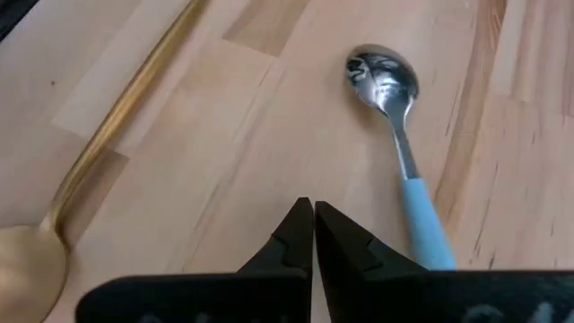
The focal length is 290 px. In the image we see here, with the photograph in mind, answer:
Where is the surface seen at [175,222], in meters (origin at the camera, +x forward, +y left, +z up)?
(0.107, 0.044, -0.023)

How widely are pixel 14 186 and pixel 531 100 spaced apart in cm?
21.3

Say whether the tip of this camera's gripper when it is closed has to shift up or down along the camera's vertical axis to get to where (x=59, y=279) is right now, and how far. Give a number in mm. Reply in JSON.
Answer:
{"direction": "down", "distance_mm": 23}

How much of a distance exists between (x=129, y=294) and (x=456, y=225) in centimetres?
10.7

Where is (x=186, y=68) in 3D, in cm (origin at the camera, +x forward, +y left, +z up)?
(12.9, 4.8, 4.1)

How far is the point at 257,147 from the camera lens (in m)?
0.12

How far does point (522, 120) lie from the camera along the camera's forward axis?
11.8cm

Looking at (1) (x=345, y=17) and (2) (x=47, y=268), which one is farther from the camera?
(1) (x=345, y=17)

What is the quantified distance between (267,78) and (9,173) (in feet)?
0.36

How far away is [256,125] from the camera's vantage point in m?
0.12

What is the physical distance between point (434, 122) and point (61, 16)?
0.18 metres

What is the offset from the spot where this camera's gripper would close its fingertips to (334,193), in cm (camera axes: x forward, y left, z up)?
(0.1, -0.5, 0.6)

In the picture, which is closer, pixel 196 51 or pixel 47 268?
pixel 47 268

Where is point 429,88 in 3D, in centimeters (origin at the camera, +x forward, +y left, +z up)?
(12.4, -5.9, 3.1)

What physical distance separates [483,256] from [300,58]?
0.11 m

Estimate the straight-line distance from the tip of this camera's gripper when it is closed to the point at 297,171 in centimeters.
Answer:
1.7

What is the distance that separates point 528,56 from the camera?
0.13m

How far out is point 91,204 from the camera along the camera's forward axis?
0.359ft

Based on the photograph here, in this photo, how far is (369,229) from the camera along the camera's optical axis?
105 mm

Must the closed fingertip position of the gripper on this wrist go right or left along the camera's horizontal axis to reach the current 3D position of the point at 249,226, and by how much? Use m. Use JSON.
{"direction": "left", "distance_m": 0.026}

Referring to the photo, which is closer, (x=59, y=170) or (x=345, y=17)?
(x=59, y=170)

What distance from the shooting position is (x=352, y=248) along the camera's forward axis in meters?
0.07

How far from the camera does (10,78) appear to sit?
0.420ft

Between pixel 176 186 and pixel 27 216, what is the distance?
5.7cm

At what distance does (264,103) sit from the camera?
0.402 feet
